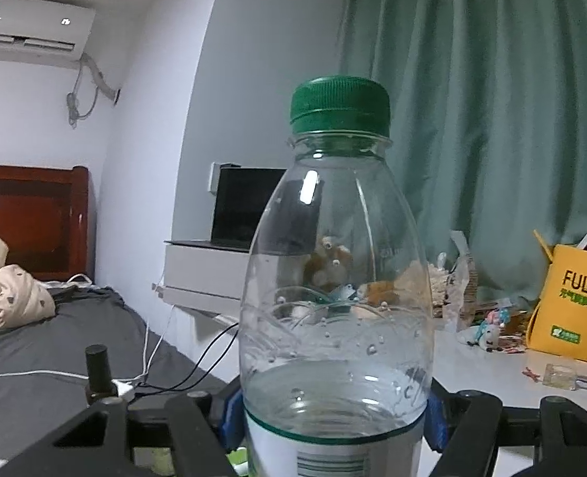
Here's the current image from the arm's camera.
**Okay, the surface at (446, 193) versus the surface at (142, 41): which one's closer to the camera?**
the surface at (446, 193)

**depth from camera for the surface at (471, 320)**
around 808 millimetres

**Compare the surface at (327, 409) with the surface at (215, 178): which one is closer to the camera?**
the surface at (327, 409)

